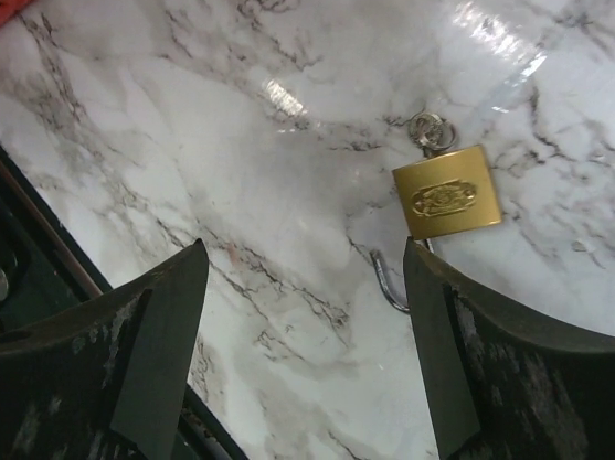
Prompt: Could you tell me the width of the brass padlock at (445, 190) in mm? A rough figure will do.
Response: Around 36 mm

